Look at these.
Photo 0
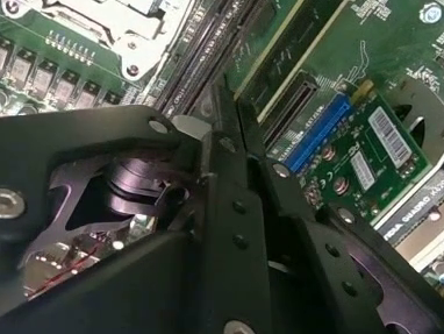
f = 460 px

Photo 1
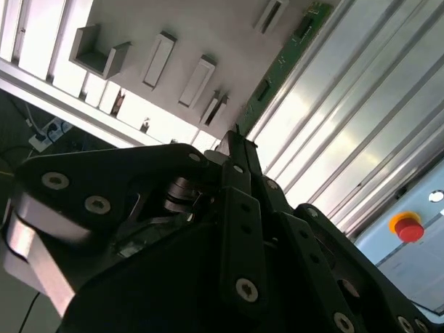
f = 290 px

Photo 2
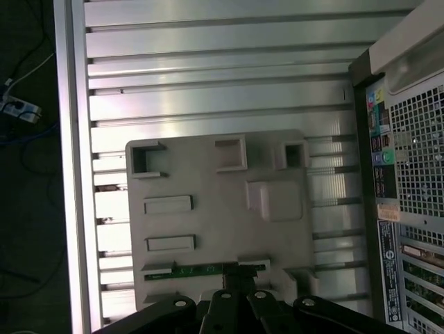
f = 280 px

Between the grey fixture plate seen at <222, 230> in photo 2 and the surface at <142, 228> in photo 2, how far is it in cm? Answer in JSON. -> {"estimate_cm": 9.5}
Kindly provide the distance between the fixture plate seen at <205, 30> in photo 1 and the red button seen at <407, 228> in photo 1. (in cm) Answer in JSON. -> {"estimate_cm": 32.2}
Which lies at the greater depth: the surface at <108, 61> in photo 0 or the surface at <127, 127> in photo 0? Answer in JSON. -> {"estimate": "surface at <108, 61> in photo 0"}
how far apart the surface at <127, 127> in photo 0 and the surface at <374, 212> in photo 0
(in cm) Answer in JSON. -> {"estimate_cm": 8.7}
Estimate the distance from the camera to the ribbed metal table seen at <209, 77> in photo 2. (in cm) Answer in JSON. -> {"estimate_cm": 34.4}
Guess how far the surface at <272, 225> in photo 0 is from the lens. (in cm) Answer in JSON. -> {"estimate_cm": 11.4}
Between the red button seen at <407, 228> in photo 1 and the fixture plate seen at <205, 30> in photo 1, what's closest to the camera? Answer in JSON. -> {"estimate": "fixture plate"}
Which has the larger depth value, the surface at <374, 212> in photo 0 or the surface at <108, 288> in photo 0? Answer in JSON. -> {"estimate": "surface at <374, 212> in photo 0"}
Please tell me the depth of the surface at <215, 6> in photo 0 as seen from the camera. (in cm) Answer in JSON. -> {"estimate_cm": 18.2}
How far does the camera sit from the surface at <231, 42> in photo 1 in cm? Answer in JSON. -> {"estimate_cm": 29.2}
